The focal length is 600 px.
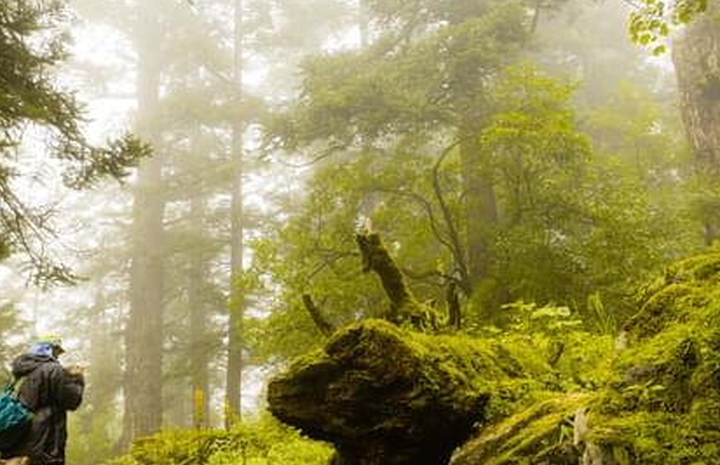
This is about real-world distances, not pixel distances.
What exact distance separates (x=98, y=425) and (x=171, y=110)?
10404mm

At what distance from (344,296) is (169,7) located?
18.8 meters

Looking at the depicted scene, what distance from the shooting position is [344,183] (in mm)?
10374

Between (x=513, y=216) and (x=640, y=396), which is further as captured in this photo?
(x=513, y=216)

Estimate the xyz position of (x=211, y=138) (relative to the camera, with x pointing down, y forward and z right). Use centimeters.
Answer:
(-405, 2520, -640)

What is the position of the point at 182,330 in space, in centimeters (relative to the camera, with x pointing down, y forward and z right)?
(357, 2171, -656)

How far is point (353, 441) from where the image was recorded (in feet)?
12.4

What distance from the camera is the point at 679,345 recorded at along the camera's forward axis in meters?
2.86

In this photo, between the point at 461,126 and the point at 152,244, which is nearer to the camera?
the point at 461,126

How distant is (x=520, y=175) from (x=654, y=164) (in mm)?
8388

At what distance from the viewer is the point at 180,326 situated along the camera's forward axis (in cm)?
2224

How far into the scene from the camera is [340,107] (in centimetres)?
1189

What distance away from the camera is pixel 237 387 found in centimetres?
1718

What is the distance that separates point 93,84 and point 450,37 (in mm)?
17173

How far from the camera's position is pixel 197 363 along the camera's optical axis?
18241 millimetres

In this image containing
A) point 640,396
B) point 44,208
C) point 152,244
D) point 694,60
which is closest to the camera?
point 640,396

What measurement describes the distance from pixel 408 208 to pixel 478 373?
757 cm

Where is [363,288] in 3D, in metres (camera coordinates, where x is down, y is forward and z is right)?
(0.89, 9.78, 0.03)

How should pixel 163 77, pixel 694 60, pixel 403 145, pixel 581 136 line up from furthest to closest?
pixel 163 77
pixel 694 60
pixel 403 145
pixel 581 136

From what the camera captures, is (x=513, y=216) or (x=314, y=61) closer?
(x=513, y=216)

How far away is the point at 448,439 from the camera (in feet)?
13.0

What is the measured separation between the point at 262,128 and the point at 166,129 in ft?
33.0

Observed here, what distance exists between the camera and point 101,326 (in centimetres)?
2560
